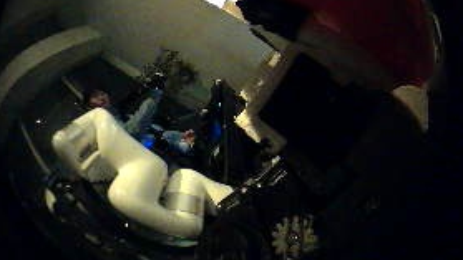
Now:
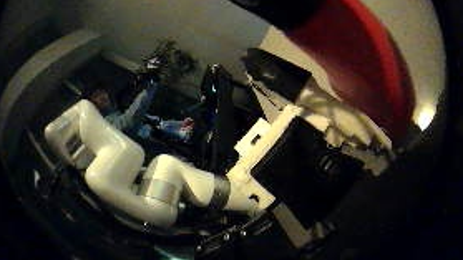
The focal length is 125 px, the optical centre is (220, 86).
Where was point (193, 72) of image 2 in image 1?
[192, 83]
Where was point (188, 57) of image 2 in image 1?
[189, 68]
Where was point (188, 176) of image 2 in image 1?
[209, 189]
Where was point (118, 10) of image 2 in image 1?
[124, 13]
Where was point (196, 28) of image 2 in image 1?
[200, 41]
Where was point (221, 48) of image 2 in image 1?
[222, 63]
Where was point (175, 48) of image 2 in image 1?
[177, 59]
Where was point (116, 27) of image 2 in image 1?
[120, 29]
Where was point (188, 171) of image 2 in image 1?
[209, 184]
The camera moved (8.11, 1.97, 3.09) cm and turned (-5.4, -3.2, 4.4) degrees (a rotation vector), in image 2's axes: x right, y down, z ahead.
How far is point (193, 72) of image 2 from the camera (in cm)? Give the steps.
Same point in image 1: (192, 83)
Lens distortion: small
With the camera's turn undone = (192, 83) rotated by (5.4, 3.2, -4.4) degrees = (199, 73)
Parallax in x = 199 - 193 = 6 px, too small to triangulate
Depth by eye: about 206.5 cm
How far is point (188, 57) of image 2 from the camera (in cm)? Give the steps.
Same point in image 1: (189, 68)
Lens distortion: small
With the camera's turn undone = (189, 68) rotated by (5.4, 3.2, -4.4) degrees = (194, 58)
Parallax in x = 194 - 188 = 6 px, too small to triangulate
Depth by eye: about 189.7 cm
